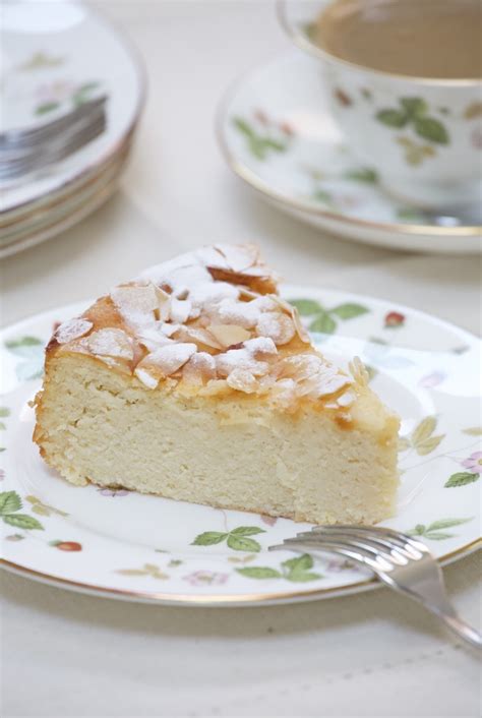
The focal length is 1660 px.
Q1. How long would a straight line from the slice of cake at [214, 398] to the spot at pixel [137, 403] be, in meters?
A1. About 0.024 meters.

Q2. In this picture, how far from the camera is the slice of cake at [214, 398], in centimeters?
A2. About 44.8 centimeters.

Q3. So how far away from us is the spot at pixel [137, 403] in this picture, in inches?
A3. About 18.1 inches.

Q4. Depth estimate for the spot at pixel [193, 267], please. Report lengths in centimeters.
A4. About 48.7 centimeters.

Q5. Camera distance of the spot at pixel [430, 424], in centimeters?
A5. About 47.1 centimeters.

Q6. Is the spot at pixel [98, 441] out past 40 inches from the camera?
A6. Nope.

